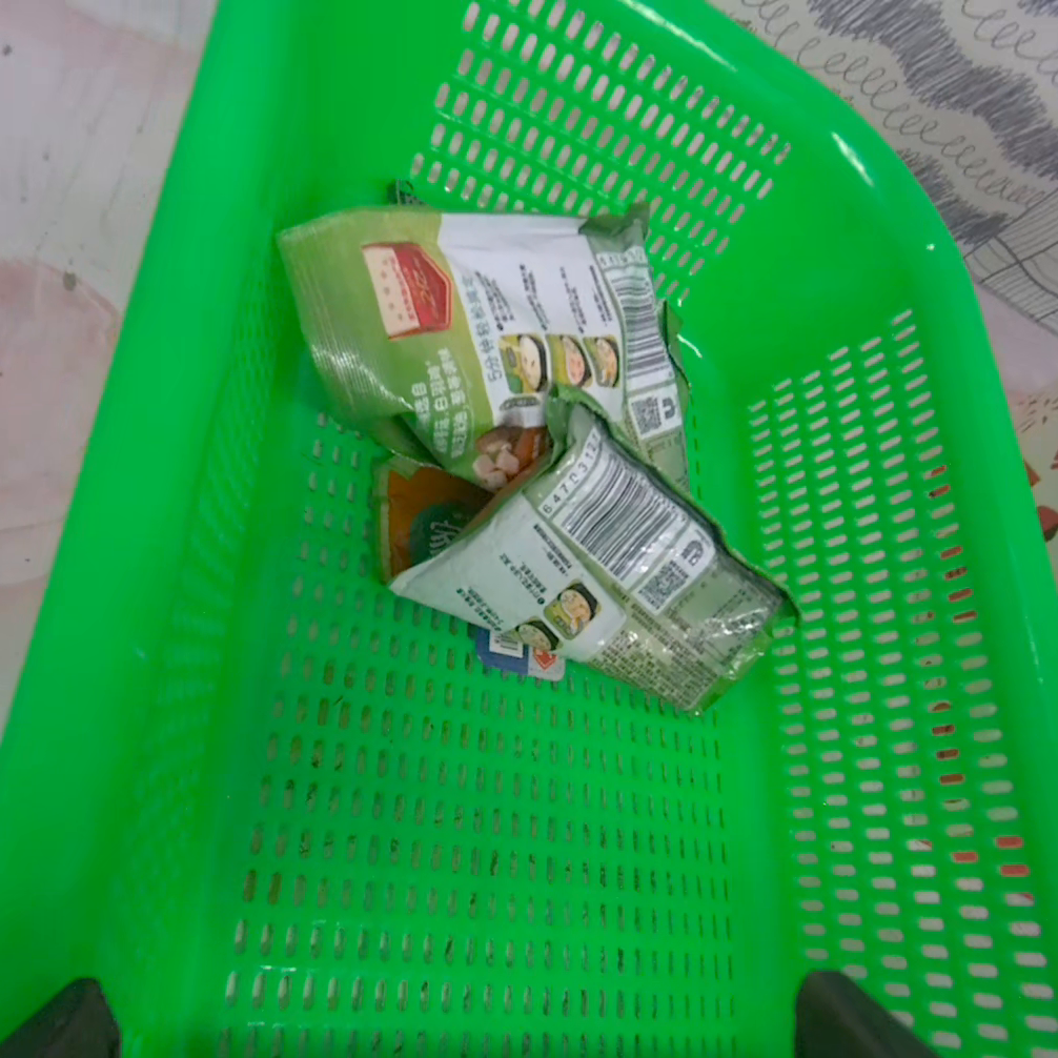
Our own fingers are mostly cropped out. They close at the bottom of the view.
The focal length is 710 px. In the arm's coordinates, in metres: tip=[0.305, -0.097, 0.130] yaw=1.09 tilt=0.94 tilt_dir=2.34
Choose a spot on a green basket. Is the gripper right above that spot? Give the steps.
Green basket: at (451, 909)
Spot straight below the gripper: (292, 979)
Gap right in the image ≈ 0.045 m
Gap up in the image ≈ 0.017 m
Image right, in the arm's axes = (cos(yaw), sin(yaw)) = (cos(1.09), sin(1.09)) = (0.462, 0.887)
Image up, in the arm's axes = (-sin(yaw), cos(yaw)) = (-0.887, 0.462)
Move = gap right × image right + gap up × image up = 0.045 × (0.462, 0.887) + 0.017 × (-0.887, 0.462) = (0.006, 0.048) m
Target = tip + move = (0.305, -0.097) + (0.006, 0.048) = (0.311, -0.049) m
Length of the move = √(0.006² + 0.048²) = 0.048 m
Lined up (within 0.02 m)? 0.048 ≥ 0.02, so no
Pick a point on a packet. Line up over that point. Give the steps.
Packet: at (459, 312)
Spot straight below the gripper: (292, 979)
Gap right in the image ≈ 0.019 m
Gap up in the image ≈ 0.162 m
Image right, in the arm's axes = (cos(yaw), sin(yaw)) = (cos(1.09), sin(1.09)) = (0.462, 0.887)
Image up, in the arm's axes = (-sin(yaw), cos(yaw)) = (-0.887, 0.462)
Move = gap right × image right + gap up × image up = 0.019 × (0.462, 0.887) + 0.162 × (-0.887, 0.462) = (-0.135, 0.092) m
Target = tip + move = (0.305, -0.097) + (-0.135, 0.092) = (0.170, -0.005) m
Length of the move = √((-0.135)² + 0.092²) = 0.163 m
Lined up already (within 0.02 m)? 0.163 ≥ 0.02, so no
